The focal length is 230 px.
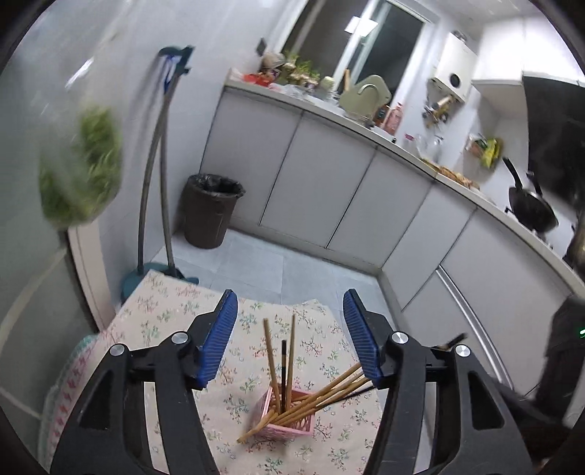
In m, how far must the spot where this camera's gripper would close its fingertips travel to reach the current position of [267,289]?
0.87

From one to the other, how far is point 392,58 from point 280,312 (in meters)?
1.99

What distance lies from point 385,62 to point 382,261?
1570 mm

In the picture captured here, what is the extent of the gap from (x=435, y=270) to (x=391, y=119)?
1159 mm

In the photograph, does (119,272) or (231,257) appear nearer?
(119,272)

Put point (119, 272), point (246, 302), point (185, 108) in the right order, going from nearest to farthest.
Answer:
point (246, 302), point (119, 272), point (185, 108)

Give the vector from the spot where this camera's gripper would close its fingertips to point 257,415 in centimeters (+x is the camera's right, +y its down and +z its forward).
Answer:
(-5.3, 23.9, 13.6)

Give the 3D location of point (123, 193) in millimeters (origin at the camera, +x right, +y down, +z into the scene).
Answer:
(-468, -124, 487)

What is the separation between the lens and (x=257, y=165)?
1.07m

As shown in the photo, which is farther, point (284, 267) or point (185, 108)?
point (284, 267)

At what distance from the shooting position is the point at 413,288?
3.316ft

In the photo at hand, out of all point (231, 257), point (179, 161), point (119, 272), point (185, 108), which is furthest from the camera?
point (231, 257)

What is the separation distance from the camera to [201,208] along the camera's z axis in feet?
2.98

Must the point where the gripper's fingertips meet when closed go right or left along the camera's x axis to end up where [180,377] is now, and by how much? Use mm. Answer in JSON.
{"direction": "left", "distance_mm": 36}

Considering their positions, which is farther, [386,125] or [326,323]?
[386,125]

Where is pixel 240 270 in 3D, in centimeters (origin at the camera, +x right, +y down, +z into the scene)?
(-23.8, 14.5, 101.4)

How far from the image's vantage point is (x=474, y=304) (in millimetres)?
621

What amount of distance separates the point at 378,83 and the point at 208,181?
119.3 centimetres

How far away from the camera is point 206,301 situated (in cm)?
46.9

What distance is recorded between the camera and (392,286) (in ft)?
3.90

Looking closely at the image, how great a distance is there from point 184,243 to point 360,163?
950 millimetres

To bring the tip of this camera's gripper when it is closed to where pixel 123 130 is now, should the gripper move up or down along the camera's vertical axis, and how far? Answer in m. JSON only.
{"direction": "up", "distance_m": 0.291}

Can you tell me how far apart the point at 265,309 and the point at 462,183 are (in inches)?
48.51

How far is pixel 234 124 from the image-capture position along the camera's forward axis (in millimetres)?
960

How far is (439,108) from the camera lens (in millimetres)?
1208

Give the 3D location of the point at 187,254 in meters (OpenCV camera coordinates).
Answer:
(-0.479, 0.074, 0.949)

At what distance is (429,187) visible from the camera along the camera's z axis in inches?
42.82
